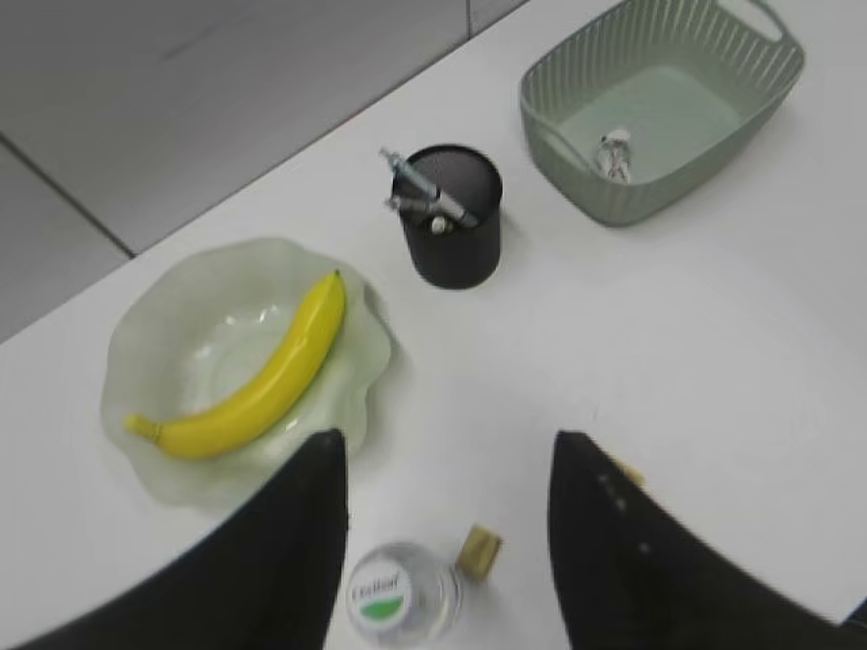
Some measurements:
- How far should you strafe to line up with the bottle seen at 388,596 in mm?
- Left: 25 mm.
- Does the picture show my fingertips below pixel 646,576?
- No.
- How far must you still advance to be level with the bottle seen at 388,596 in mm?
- 140 mm.
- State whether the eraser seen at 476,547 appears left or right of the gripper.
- Right.
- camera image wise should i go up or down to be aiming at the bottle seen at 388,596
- Down.
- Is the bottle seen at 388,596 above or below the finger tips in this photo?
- Below.
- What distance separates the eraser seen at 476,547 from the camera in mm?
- 461 mm.
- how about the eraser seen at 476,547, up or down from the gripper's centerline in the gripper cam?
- Down.
